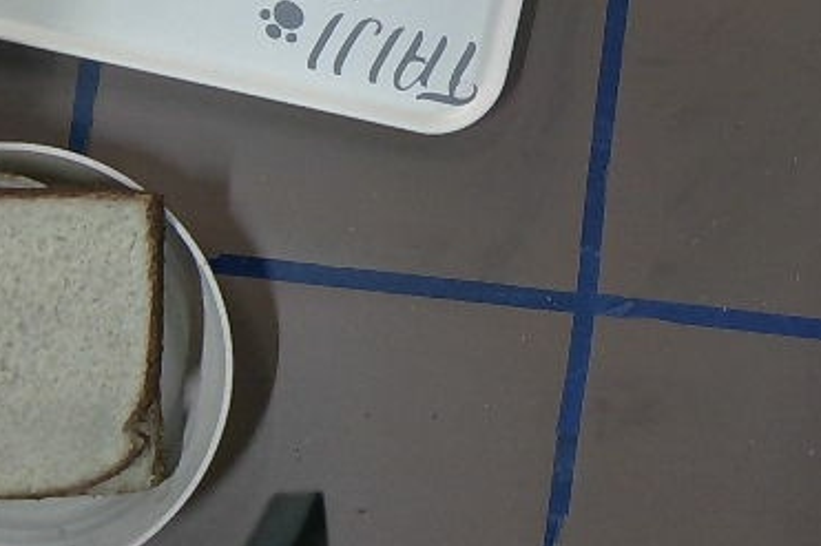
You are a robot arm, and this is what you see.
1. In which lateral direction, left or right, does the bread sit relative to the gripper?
left
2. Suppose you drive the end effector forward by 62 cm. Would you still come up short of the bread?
No
